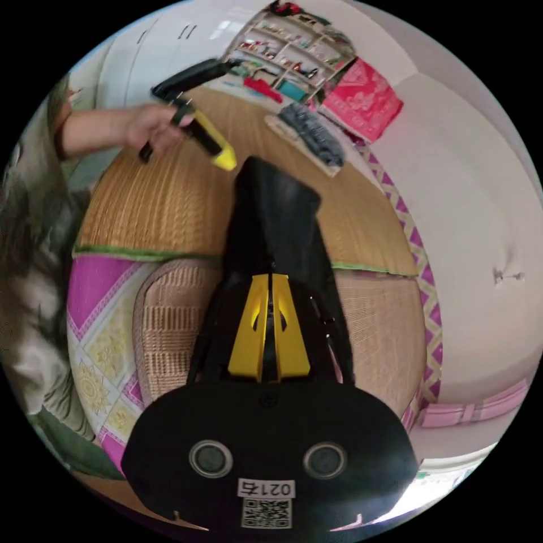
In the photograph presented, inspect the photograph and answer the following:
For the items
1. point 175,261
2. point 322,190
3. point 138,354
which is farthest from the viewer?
point 322,190

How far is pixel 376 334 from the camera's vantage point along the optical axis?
0.491 metres

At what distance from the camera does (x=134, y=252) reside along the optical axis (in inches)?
7.68

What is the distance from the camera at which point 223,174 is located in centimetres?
32.3

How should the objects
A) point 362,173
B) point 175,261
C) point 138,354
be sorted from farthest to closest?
point 362,173 > point 175,261 > point 138,354

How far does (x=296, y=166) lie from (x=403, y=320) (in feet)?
3.075

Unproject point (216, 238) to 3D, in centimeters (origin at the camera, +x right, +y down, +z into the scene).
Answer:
(-10.4, -6.8, 27.7)

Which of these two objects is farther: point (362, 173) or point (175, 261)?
point (362, 173)

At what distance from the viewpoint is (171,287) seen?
210 mm

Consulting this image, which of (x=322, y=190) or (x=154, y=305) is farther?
(x=322, y=190)

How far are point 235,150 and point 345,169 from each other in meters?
0.817

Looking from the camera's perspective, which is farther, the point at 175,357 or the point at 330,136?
the point at 330,136

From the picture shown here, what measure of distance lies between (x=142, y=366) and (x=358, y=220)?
0.842 metres

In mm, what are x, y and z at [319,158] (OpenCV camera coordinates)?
(200, -505, 565)

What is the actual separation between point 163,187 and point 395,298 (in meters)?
1.000

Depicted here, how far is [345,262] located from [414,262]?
4.484 feet

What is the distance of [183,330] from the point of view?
20.1cm

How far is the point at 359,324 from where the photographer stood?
0.439m

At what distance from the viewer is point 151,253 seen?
211 mm

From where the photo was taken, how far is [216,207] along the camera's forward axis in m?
0.294

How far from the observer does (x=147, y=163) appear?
9.08 inches

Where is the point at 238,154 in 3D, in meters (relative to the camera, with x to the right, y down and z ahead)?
(-0.098, -0.345, 0.373)

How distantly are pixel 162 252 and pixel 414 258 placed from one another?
185.4 cm
